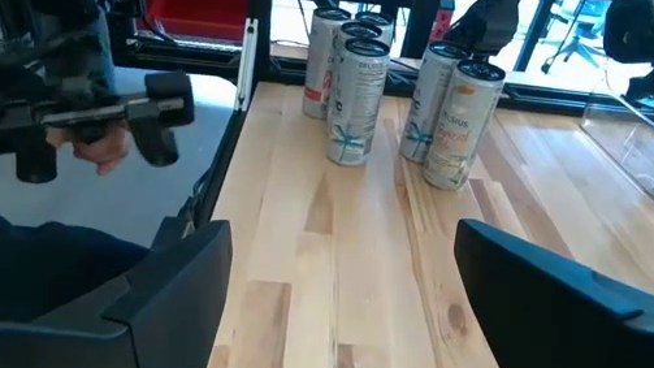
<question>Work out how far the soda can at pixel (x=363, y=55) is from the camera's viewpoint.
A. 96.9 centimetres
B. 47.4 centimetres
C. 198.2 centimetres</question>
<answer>B</answer>
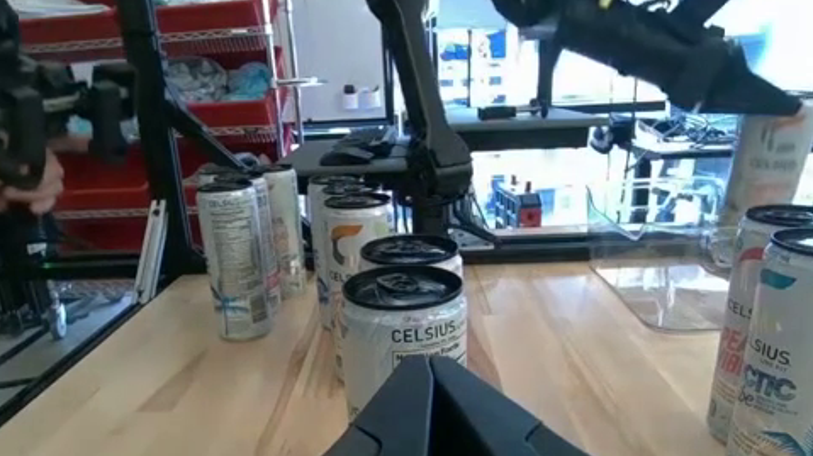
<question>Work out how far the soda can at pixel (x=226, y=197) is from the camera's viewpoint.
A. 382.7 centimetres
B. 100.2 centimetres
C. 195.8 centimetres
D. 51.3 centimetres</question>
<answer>D</answer>
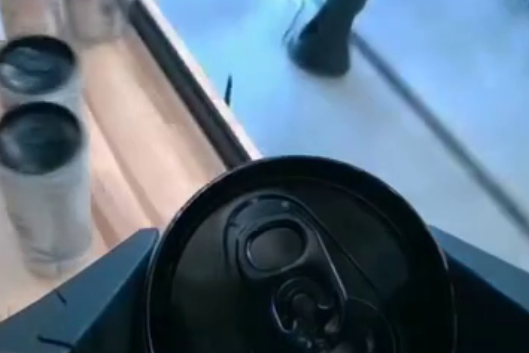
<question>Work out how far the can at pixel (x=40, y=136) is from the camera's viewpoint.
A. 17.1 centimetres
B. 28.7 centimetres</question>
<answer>B</answer>
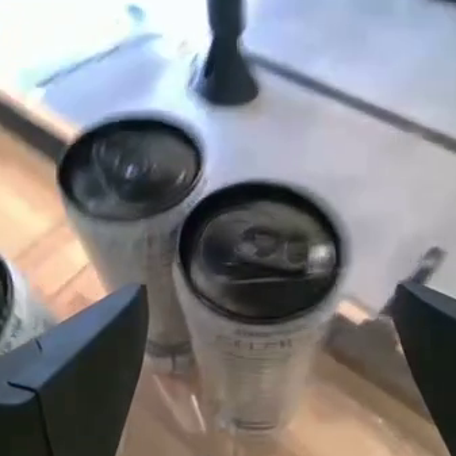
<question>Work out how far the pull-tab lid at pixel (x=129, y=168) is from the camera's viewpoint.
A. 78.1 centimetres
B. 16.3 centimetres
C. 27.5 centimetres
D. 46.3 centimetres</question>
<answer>B</answer>
